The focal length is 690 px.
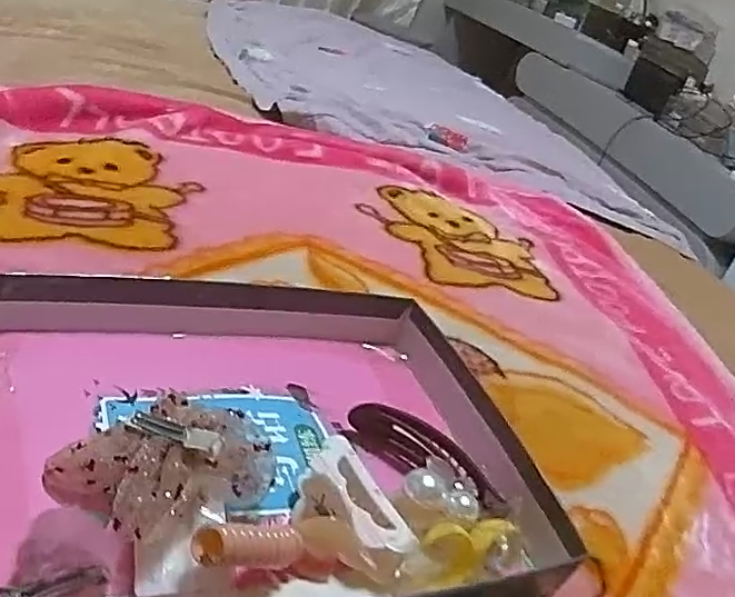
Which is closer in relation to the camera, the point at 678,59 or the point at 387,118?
the point at 387,118

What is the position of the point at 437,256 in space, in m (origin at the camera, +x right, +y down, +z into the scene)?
(0.067, -0.041, 0.655)

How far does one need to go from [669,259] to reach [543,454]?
27.44 inches

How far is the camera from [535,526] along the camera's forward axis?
360 mm

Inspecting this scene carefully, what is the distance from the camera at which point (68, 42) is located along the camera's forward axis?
3.169ft

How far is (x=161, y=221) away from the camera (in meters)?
0.529

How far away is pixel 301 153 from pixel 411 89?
2.074ft

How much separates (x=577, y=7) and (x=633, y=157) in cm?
105.8

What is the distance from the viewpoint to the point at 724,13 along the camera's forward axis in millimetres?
2099

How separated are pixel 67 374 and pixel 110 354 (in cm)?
3.3

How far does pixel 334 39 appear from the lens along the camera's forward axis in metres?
1.540

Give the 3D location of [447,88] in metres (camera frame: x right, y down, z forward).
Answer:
(0.188, -0.462, 1.457)

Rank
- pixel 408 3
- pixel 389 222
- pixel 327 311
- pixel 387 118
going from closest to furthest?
pixel 327 311 < pixel 389 222 < pixel 387 118 < pixel 408 3

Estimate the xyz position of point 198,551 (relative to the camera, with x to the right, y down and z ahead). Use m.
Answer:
(-0.062, 0.095, 0.240)

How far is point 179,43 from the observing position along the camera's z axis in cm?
111.0

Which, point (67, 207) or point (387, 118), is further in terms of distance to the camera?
point (387, 118)

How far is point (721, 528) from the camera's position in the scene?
0.468 metres

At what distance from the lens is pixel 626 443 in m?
0.503

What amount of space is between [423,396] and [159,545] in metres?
0.236

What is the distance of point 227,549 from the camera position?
0.241 meters

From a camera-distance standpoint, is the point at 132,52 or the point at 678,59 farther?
the point at 678,59

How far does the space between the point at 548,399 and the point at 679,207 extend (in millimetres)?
1609

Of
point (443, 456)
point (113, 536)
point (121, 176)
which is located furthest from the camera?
point (121, 176)
